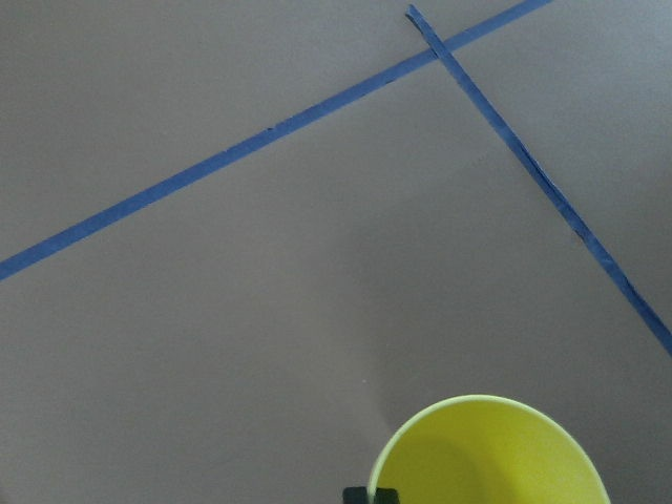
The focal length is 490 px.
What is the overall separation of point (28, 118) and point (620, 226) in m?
0.38

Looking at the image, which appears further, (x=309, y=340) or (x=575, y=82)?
(x=575, y=82)

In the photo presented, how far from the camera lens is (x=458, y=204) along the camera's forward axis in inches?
12.11

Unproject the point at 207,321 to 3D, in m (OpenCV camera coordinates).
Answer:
(-0.072, 0.037, 0.272)

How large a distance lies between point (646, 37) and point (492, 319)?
256 millimetres

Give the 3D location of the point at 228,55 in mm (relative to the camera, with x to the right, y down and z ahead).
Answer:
(-71, -132, 321)

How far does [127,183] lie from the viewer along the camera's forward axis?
0.951ft

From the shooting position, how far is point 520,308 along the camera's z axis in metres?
0.29

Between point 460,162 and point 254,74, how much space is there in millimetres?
146

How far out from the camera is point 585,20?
1.183 feet

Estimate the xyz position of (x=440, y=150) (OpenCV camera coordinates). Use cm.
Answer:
(6.8, -6.8, 31.7)

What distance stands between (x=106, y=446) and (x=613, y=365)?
28.5 centimetres

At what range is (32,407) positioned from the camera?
250 mm

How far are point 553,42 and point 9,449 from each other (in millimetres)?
422

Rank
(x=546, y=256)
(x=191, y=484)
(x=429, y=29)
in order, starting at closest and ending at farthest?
(x=191, y=484)
(x=546, y=256)
(x=429, y=29)

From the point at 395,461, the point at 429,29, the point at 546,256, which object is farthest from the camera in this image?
the point at 429,29

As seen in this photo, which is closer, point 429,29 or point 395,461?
point 395,461

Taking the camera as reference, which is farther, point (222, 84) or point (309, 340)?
point (222, 84)

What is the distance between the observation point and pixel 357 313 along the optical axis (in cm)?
28.2

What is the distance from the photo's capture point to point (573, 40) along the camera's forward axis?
35.4 cm

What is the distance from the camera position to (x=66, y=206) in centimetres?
28.2

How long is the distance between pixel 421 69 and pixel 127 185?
20.6 centimetres

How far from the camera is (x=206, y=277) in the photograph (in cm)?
27.9
